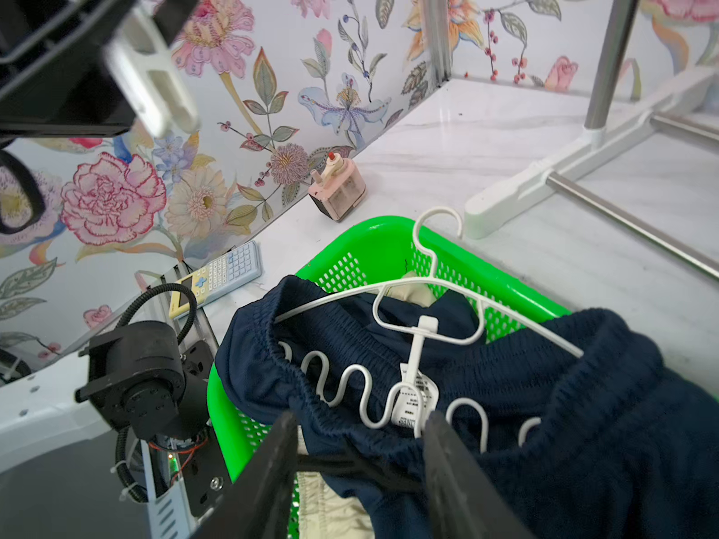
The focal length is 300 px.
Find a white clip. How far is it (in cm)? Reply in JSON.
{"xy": [155, 94], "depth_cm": 11.9}
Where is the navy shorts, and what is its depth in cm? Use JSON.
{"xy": [590, 410], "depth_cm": 15.1}
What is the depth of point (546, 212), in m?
0.399
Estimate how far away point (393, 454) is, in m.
0.172
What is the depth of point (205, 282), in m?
0.512
